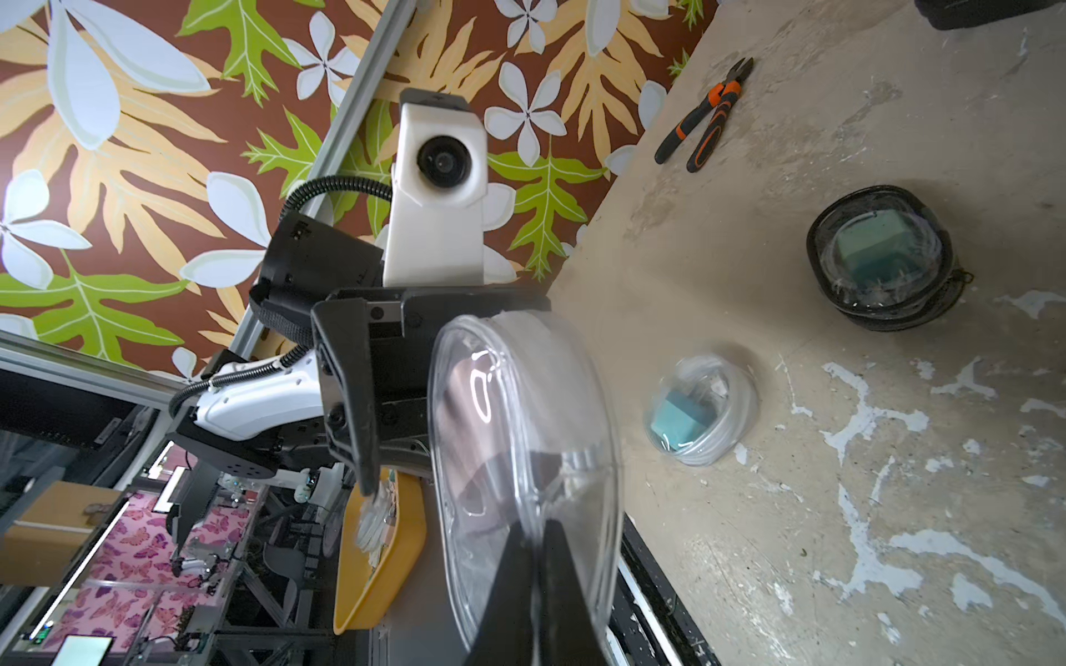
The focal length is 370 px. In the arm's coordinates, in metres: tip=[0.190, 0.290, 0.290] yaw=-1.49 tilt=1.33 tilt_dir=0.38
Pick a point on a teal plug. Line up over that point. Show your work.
Teal plug: pixel (676, 419)
Where the gripper would land: (882, 632)
Error right in the image ≈ -0.076 m
Error up in the image ≈ 0.155 m
Image right, in the arm's axes = (cos(yaw), sin(yaw)) = (cos(-1.49), sin(-1.49)) = (0.081, -0.997)
Image up, in the arm's axes = (-sin(yaw), cos(yaw)) = (0.997, 0.081)
Move = error right × image right + error up × image up = -0.076 × (0.081, -0.997) + 0.155 × (0.997, 0.081) = (0.148, 0.088) m
New position = tip + move = (0.190, 0.290) + (0.148, 0.088) = (0.338, 0.378) m
Length of the move = √(0.148² + 0.088²) = 0.172 m
Lined up before the move (within 0.02 m)? 0.172 ≥ 0.02, so no
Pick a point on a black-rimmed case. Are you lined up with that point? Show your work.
Black-rimmed case: pixel (881, 260)
Where the gripper would land: (882, 632)
Error right in the image ≈ 0.113 m
Error up in the image ≈ 0.197 m
Image right, in the arm's axes = (cos(yaw), sin(yaw)) = (cos(-1.49), sin(-1.49)) = (0.081, -0.997)
Image up, in the arm's axes = (-sin(yaw), cos(yaw)) = (0.997, 0.081)
Move = error right × image right + error up × image up = 0.113 × (0.081, -0.997) + 0.197 × (0.997, 0.081) = (0.206, -0.097) m
New position = tip + move = (0.190, 0.290) + (0.206, -0.097) = (0.396, 0.193) m
Length of the move = √(0.206² + (-0.097)²) = 0.228 m
Lined up (within 0.02 m)? 0.228 ≥ 0.02, so no
